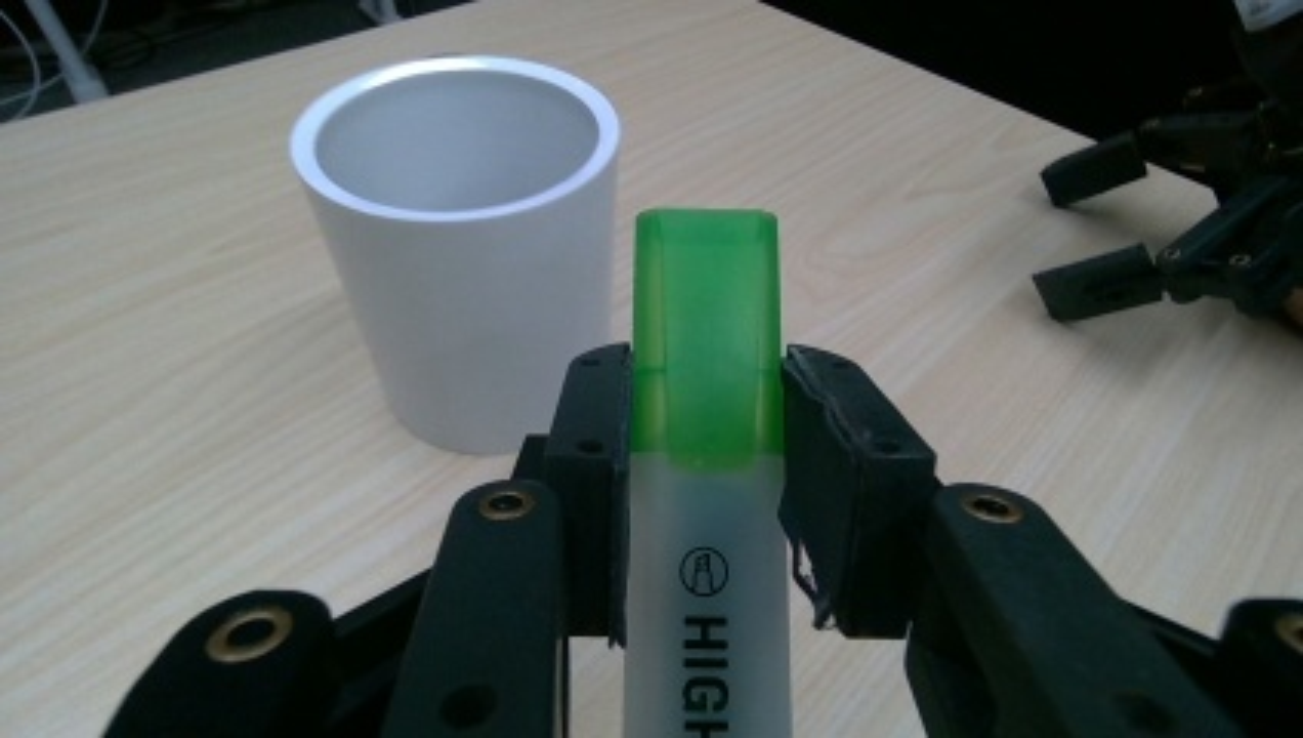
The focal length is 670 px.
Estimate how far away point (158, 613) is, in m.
0.184
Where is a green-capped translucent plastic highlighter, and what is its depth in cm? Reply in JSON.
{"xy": [708, 687], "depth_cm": 8.9}
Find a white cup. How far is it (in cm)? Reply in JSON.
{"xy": [453, 149], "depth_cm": 22.3}
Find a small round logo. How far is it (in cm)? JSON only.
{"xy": [702, 567], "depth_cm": 9.2}
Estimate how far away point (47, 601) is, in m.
0.185
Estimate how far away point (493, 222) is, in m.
0.158
